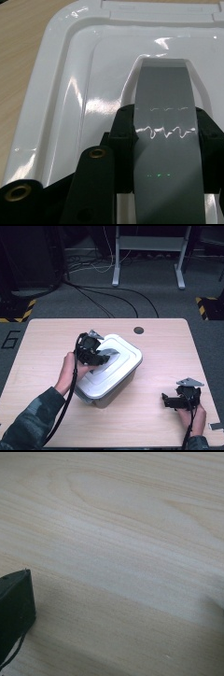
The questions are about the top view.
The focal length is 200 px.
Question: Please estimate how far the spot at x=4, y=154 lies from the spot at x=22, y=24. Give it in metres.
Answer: around 0.211 m

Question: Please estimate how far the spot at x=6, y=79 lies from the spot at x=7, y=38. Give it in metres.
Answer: around 0.076 m

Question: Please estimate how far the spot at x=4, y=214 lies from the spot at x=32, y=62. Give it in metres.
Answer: around 0.293 m

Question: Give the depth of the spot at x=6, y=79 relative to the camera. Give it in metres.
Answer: around 0.307 m

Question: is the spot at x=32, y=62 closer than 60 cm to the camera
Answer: yes

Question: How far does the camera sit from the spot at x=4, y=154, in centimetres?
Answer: around 26.4 cm

